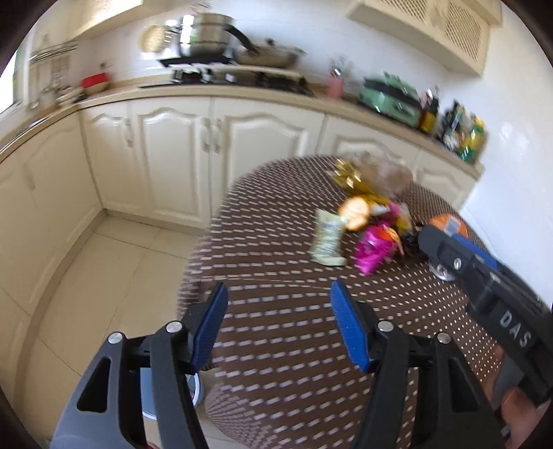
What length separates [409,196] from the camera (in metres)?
0.383

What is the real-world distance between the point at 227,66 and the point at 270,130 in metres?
0.345

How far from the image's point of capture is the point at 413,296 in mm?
201

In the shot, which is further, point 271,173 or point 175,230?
point 175,230

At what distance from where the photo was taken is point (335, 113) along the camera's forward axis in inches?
24.91

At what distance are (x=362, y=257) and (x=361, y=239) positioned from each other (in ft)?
0.099

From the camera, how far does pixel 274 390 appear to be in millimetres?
119

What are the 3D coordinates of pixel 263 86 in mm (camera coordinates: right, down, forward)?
(-58, -559, 689)

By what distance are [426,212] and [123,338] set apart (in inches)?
18.48

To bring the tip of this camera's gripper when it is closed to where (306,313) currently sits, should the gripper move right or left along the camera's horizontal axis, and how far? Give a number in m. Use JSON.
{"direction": "right", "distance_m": 0.024}

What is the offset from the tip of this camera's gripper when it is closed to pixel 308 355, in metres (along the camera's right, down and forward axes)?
(0.023, 0.061, 0.012)

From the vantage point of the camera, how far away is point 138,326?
713 mm

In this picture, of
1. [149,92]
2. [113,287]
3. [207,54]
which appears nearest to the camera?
[149,92]

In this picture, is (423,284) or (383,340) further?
(423,284)

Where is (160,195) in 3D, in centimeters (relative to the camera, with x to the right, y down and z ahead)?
(-60.3, -18.1, 95.8)

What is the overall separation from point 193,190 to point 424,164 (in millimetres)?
1031

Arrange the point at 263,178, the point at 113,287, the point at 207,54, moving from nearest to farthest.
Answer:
the point at 263,178, the point at 207,54, the point at 113,287

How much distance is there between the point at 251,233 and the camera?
233 mm

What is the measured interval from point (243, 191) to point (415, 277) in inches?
10.04

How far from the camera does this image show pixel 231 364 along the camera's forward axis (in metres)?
0.134

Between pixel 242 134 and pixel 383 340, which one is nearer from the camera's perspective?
pixel 383 340

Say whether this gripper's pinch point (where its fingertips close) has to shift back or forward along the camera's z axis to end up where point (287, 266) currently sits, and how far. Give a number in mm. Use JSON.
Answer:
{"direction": "forward", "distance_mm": 76}

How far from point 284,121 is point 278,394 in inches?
29.67

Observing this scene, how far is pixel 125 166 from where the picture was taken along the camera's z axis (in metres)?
0.844

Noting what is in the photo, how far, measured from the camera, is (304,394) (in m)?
0.118

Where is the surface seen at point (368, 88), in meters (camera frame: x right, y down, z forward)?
(0.424, -0.671, 0.772)

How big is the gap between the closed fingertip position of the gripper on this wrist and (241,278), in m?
0.066
